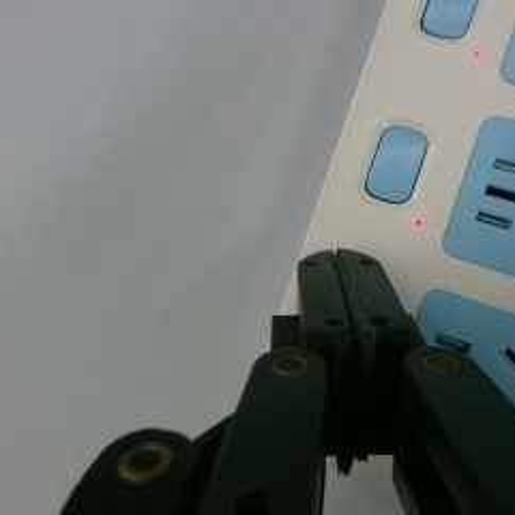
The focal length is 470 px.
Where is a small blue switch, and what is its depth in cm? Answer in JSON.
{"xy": [400, 151], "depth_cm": 11.2}
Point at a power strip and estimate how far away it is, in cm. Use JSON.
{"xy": [498, 166], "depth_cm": 10.8}
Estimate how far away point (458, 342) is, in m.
0.105
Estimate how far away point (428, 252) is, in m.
0.108
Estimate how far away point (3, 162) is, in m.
0.176
